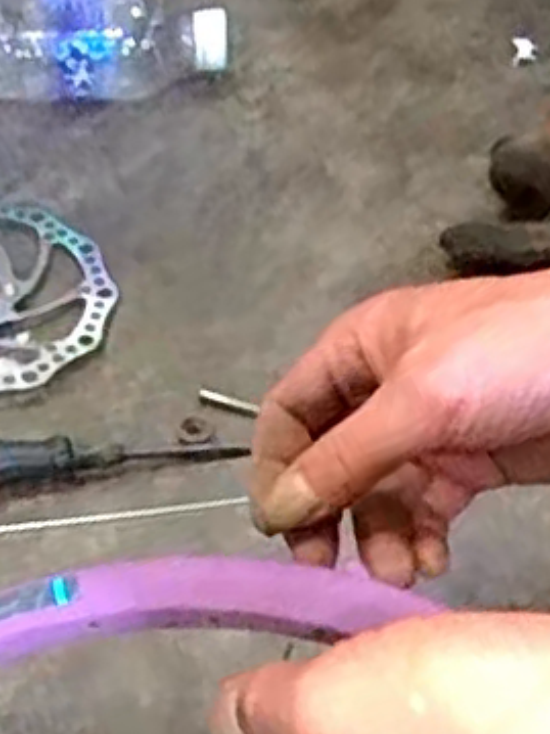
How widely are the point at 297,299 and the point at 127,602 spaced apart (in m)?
0.268

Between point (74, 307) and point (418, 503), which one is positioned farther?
point (74, 307)

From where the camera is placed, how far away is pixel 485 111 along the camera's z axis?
2.448 feet

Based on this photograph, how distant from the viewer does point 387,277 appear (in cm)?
64.4

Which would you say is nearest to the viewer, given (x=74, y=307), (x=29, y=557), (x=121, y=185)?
(x=29, y=557)

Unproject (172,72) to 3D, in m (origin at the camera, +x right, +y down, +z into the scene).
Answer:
(-0.061, -0.171, 0.740)

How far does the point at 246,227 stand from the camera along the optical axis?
673 millimetres

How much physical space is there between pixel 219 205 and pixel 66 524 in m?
0.228

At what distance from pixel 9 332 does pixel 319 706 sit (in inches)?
15.80

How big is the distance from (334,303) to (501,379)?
268mm

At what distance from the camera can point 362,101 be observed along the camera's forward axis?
75.2 cm

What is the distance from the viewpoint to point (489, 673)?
22.4 cm

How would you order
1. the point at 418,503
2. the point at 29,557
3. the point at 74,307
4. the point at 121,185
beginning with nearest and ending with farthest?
the point at 418,503 → the point at 29,557 → the point at 74,307 → the point at 121,185

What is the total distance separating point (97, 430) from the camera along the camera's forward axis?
560 mm

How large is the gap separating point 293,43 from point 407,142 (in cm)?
11.2

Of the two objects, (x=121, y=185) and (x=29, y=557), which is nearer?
(x=29, y=557)

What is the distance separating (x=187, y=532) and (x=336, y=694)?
29.7cm

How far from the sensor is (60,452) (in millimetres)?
542

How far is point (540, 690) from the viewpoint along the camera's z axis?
8.64 inches

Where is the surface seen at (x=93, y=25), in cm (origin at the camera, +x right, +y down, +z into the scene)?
(-10.5, -19.1, 71.8)

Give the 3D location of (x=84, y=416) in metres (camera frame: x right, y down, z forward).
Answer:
(-0.091, 0.024, 0.567)

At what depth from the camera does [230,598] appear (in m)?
0.381

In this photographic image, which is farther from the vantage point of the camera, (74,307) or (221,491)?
(74,307)
